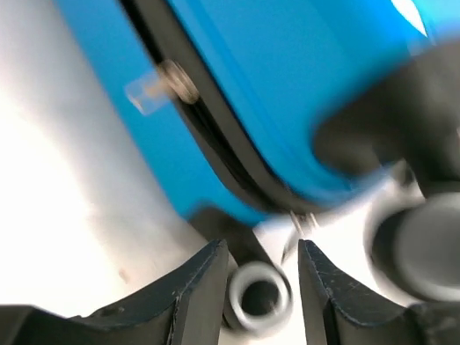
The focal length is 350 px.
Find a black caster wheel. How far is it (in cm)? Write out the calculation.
Position in the image: (259, 300)
Opposite edges: (253, 334), (265, 263)
Size in pixels = √((265 - 253)² + (334 - 263)²) = 72 px
True size ≈ 5.3 cm
Depth = focal length × true size / size in pixels = 350 × 5.3 / 72 = 25.8 cm
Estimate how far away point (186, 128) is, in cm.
21.1
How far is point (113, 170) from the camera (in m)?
0.27
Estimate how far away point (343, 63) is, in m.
0.15
